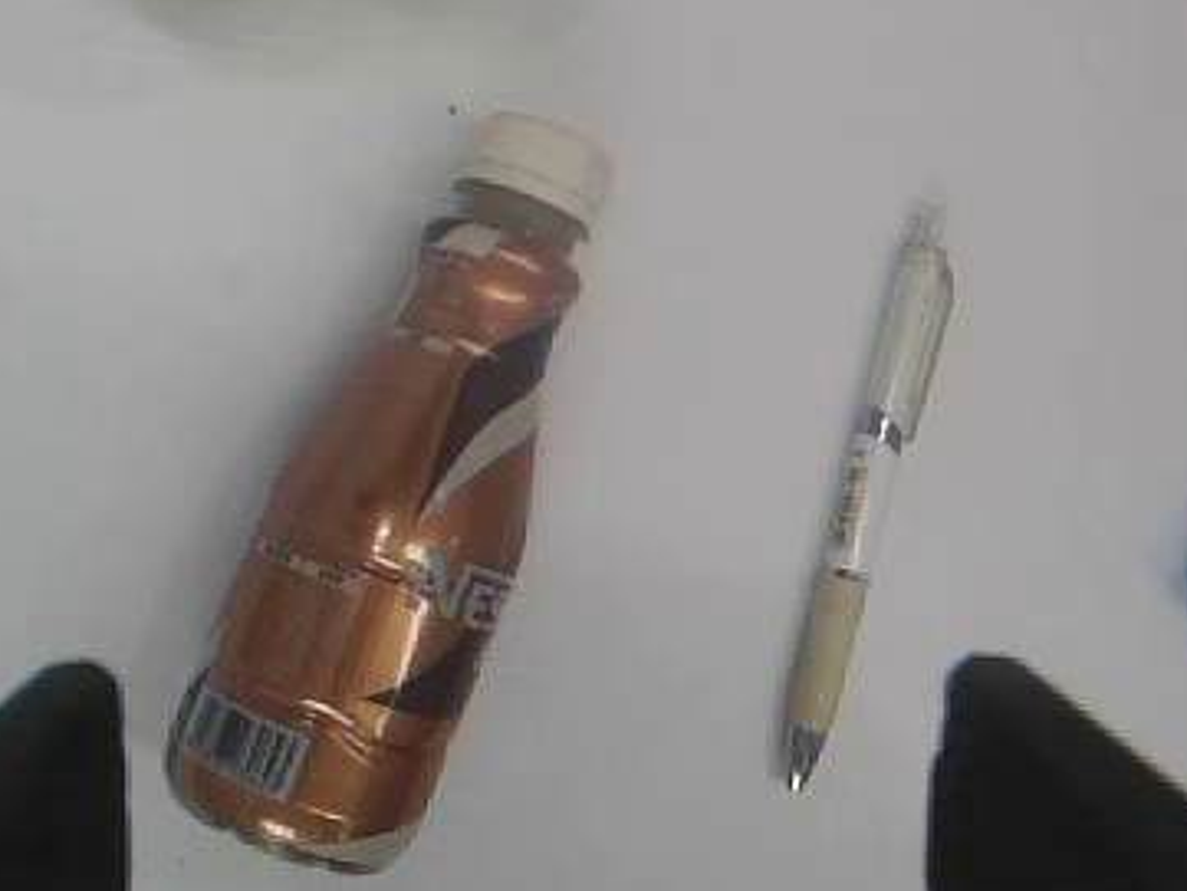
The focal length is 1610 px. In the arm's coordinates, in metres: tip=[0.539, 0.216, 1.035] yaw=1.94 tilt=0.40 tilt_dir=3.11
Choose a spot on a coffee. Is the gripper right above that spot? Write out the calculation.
Coffee: pixel (396, 570)
Spot straight below the gripper: (344, 506)
Error right in the image ≈ 0.010 m
Error up in the image ≈ -0.013 m
Image right, in the arm's axes = (cos(yaw), sin(yaw)) = (cos(1.94), sin(1.94)) = (-0.361, 0.933)
Image up, in the arm's axes = (-sin(yaw), cos(yaw)) = (-0.933, -0.361)
Move = error right × image right + error up × image up = 0.010 × (-0.361, 0.933) + (-0.013) × (-0.933, -0.361) = (0.009, 0.014) m
Target = tip + move = (0.539, 0.216) + (0.009, 0.014) = (0.548, 0.230) m
Distance to move = √(0.009² + 0.014²) = 0.017 m
Lined up (within 0.02 m)? 0.017 < 0.02, so yes
